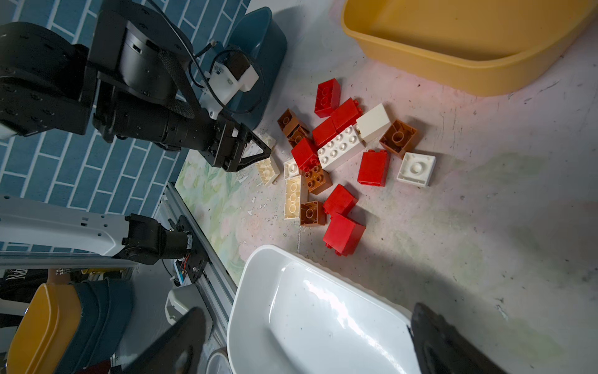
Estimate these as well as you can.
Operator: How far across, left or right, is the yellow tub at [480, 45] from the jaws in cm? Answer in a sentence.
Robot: The lateral move that lines the hand up with the yellow tub at [480, 45] is 19.9 centimetres right.
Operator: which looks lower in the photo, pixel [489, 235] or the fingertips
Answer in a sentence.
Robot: In the photo, the fingertips appear lower than pixel [489, 235].
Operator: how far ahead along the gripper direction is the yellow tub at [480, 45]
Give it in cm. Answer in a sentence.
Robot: The along-axis distance from the fingertips to the yellow tub at [480, 45] works out to 21.8 centimetres.
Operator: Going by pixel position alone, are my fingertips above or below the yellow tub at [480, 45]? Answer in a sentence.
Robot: The fingertips appear below the yellow tub at [480, 45] in the camera image.
